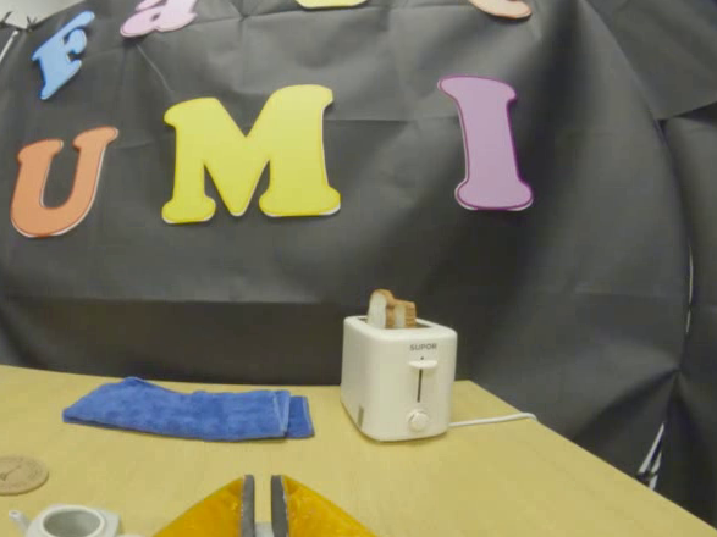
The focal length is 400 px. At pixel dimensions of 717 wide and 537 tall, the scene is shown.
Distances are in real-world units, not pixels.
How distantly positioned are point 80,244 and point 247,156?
0.426 meters

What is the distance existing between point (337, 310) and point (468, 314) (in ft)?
0.801

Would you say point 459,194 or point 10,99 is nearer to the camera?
point 459,194

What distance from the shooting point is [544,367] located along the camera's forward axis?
0.675 metres

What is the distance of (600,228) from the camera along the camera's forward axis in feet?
2.139

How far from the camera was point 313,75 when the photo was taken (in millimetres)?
756

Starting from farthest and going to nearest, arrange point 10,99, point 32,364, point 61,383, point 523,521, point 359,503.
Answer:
point 10,99, point 32,364, point 61,383, point 359,503, point 523,521

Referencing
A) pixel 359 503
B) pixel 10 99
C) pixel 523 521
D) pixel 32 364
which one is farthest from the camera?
pixel 10 99

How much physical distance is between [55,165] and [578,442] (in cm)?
138.6

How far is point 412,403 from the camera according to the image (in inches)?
18.38

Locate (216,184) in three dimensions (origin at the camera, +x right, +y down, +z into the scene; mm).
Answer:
(-269, -191, 719)

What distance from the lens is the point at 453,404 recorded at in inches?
24.17

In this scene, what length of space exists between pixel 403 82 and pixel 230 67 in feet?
1.283

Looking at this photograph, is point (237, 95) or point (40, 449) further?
point (237, 95)

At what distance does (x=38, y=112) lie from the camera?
766 millimetres

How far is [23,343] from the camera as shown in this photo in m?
0.668

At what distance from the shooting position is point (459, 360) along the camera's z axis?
2.385ft

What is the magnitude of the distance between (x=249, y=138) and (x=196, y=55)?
0.346 meters

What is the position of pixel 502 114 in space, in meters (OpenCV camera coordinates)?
(0.294, -0.337, 0.675)

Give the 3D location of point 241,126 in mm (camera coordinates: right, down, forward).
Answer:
(-225, -340, 741)

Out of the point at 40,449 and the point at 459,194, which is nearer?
the point at 40,449

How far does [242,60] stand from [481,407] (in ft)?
3.092

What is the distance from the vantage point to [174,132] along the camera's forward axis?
74.4 cm
